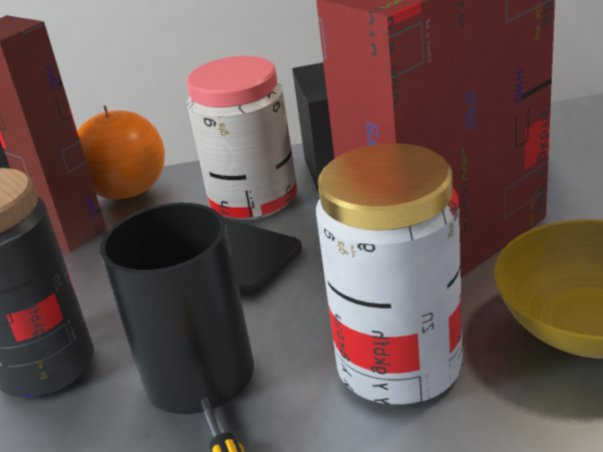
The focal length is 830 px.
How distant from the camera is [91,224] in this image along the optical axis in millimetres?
703

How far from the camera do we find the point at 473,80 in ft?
1.726

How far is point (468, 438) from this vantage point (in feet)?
1.550

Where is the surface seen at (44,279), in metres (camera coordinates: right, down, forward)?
(-0.157, 0.033, 0.508)

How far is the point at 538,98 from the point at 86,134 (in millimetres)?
378

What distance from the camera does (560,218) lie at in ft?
2.118

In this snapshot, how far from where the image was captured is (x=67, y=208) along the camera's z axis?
0.678m

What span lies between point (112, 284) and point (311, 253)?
0.668ft

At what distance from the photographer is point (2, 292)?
19.51 inches

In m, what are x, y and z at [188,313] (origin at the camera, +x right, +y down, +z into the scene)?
(-0.064, 0.050, 0.477)

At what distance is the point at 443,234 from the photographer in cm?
44.0

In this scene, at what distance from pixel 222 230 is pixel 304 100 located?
0.752 ft

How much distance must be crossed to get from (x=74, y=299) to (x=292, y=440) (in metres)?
0.172

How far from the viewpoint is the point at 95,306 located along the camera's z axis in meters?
0.625

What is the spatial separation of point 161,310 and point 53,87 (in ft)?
0.828

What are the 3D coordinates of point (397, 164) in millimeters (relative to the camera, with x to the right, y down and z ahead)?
(53, -34, 458)

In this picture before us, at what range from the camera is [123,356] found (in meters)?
0.572

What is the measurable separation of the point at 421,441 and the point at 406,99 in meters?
0.199
